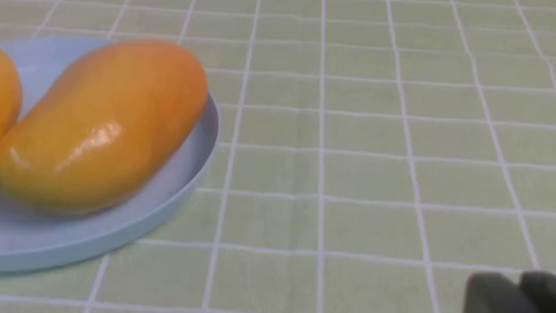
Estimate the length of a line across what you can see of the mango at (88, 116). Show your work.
Real span ≈ 6.2 cm
Opposite edges: (53, 84), (152, 175)
Apparent span = √((152 - 53)² + (175 - 84)²) = 134 px
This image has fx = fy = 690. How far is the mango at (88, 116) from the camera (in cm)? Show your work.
Depth = focal length × real span / apparent span = 690 × 6.2 / 134 = 31.9 cm
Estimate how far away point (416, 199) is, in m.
0.344
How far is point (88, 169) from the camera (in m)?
0.294
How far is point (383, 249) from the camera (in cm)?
31.6
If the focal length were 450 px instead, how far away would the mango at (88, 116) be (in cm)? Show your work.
Depth = focal length × real span / apparent span = 450 × 6.2 / 134 = 20.8 cm
